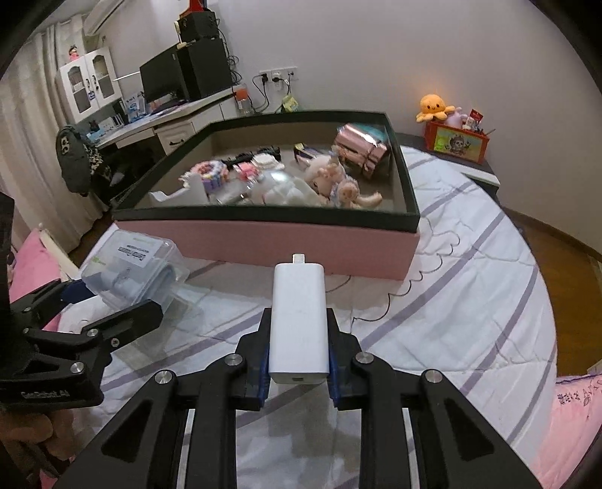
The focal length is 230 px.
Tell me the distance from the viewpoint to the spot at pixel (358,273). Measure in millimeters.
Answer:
164 mm
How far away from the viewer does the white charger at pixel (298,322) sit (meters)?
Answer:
0.090 m
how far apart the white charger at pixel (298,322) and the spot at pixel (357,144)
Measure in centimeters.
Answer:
19.5 cm
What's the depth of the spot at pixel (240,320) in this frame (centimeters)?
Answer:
15.5 cm
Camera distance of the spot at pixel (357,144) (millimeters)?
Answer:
210 mm
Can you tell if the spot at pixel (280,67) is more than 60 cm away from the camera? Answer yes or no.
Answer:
yes
